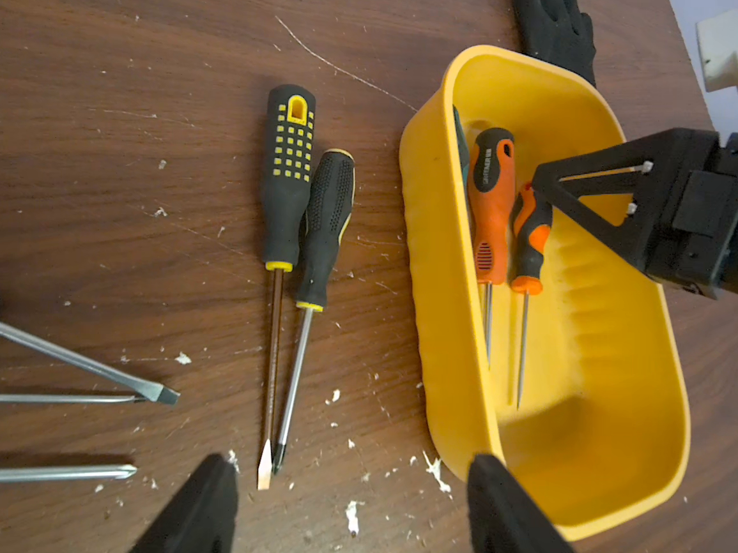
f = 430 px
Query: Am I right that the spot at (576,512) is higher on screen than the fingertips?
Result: No.
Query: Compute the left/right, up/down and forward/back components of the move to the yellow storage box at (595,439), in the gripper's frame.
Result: 16.5 cm right; 16.5 cm down; 13.0 cm forward.
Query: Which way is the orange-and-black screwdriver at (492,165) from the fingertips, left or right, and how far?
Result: 9.8 cm right.
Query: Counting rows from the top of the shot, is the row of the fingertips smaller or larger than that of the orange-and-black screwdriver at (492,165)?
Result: Larger.
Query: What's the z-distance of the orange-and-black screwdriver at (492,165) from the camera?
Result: 28.9 cm.
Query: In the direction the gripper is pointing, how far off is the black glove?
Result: 35.4 cm.
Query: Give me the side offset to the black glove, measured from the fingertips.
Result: 18.9 cm right.
